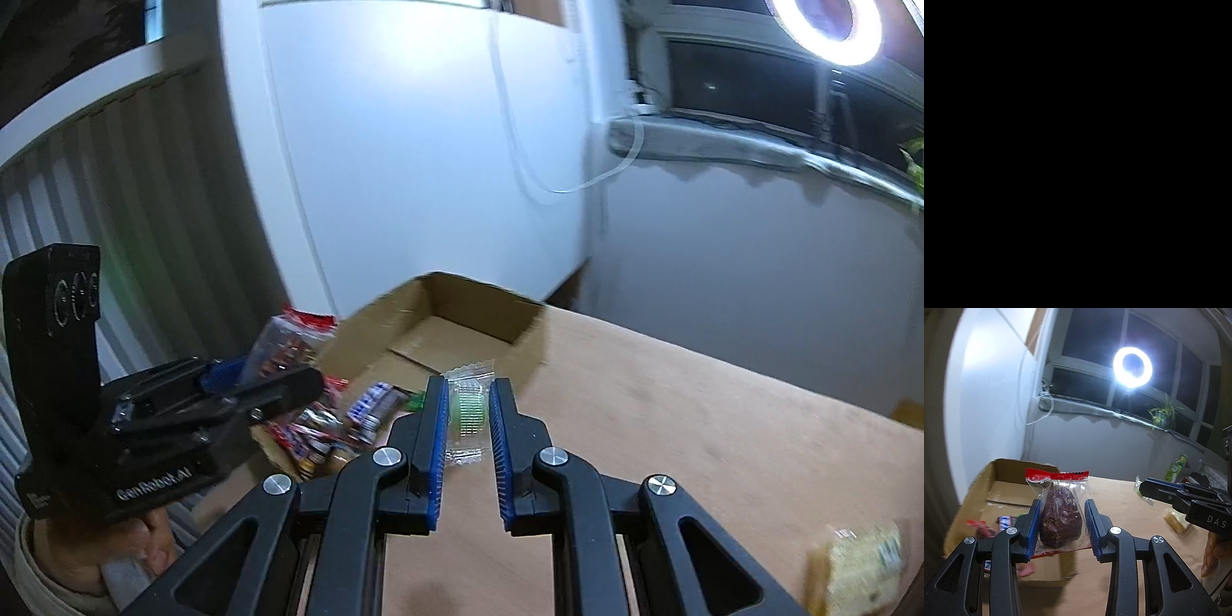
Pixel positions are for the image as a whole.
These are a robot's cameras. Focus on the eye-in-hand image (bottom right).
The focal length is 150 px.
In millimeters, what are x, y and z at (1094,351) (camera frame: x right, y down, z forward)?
(201, -1153, 1199)

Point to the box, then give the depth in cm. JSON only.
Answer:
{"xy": [976, 490], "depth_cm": 21.2}

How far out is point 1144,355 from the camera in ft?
2.18

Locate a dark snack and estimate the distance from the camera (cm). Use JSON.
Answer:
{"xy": [1060, 519], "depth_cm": 8.9}

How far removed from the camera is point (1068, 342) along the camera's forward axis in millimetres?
1124

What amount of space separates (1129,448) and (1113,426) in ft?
0.61

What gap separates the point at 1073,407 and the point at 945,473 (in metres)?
0.70

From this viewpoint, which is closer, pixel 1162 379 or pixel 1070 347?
pixel 1070 347

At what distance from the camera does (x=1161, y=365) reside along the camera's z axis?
131.2cm

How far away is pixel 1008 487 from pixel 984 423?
155 mm

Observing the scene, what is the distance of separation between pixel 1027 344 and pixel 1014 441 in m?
0.37

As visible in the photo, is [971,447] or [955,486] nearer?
[955,486]

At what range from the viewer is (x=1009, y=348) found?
0.24 metres

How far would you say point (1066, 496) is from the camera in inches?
4.04

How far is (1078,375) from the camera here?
133.0cm

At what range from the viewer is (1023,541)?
67mm

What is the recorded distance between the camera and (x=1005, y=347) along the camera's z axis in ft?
0.71

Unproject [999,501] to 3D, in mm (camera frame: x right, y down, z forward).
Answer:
(-159, 81, 261)

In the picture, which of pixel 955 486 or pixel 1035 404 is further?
pixel 1035 404
